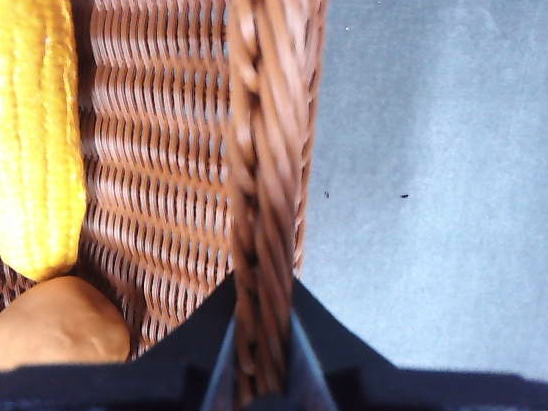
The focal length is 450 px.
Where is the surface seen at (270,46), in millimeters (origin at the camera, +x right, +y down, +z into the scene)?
(-1, -32, 90)

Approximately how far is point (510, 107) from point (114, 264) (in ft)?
0.89

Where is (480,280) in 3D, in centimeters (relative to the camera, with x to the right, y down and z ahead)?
(14.8, 5.4, 32.9)

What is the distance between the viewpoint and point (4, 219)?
203mm

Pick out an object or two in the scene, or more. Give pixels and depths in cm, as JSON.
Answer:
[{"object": "tan potato", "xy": [48, 329], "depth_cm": 20.0}]

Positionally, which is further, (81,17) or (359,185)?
(359,185)

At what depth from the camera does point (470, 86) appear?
0.31 m

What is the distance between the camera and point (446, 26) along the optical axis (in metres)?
0.30

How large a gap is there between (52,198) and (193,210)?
0.07 metres

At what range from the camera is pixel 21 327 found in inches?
7.86

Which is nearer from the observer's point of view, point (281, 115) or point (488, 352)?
point (281, 115)

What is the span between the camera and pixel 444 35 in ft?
0.99

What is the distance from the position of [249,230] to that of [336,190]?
0.750 ft

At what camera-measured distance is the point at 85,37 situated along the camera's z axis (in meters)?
0.20

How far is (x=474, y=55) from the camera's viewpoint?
0.30 metres

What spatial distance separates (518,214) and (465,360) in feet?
0.37

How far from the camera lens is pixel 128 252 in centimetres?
21.4
